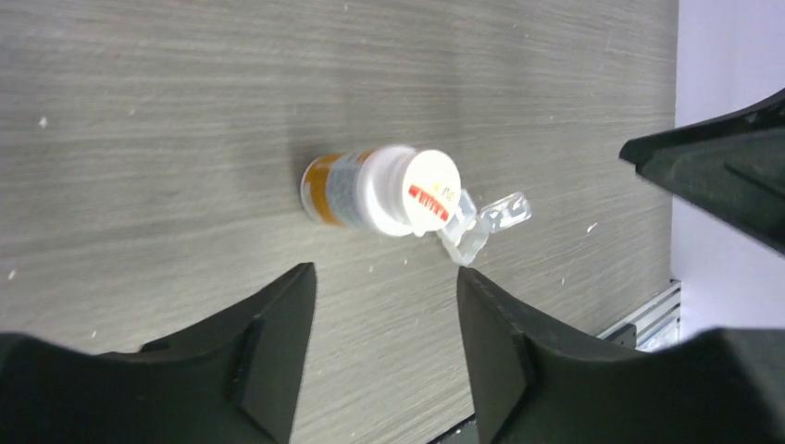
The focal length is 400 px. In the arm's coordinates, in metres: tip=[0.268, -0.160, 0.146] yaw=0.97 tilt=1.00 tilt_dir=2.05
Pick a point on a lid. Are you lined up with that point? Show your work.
Lid: at (431, 178)
Where the gripper would land, going straight down: (259, 245)
Offset right in the picture: about 0.050 m
Offset up in the picture: about 0.039 m
Picture right, in the arm's axes = (cos(yaw), sin(yaw)) = (cos(0.97), sin(0.97)) = (0.565, 0.825)
Picture up, in the arm's axes = (-sin(yaw), cos(yaw)) = (-0.825, 0.565)
Move = offset right * picture right + offset up * picture up = 0.050 * (0.565, 0.825) + 0.039 * (-0.825, 0.565) = (-0.004, 0.063) m
Target = tip + move = (0.268, -0.160) + (-0.004, 0.063) = (0.264, -0.097) m
Distance to move = sqrt((-0.004)^2 + 0.063^2) = 0.063 m
Lined up (within 0.02 m)? 0.063 >= 0.02, so no
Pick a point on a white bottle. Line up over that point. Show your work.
White bottle: at (385, 190)
Where the gripper would land, going straight down: (259, 245)
Offset right in the picture: about 0.032 m
Offset up in the picture: about 0.033 m
Picture right, in the arm's axes = (cos(yaw), sin(yaw)) = (cos(0.97), sin(0.97)) = (0.565, 0.825)
Picture up, in the arm's axes = (-sin(yaw), cos(yaw)) = (-0.825, 0.565)
Move = offset right * picture right + offset up * picture up = 0.032 * (0.565, 0.825) + 0.033 * (-0.825, 0.565) = (-0.009, 0.045) m
Target = tip + move = (0.268, -0.160) + (-0.009, 0.045) = (0.259, -0.115) m
Distance to move = sqrt((-0.009)^2 + 0.045^2) = 0.046 m
Lined up before the move (within 0.02 m)? 0.046 >= 0.02, so no
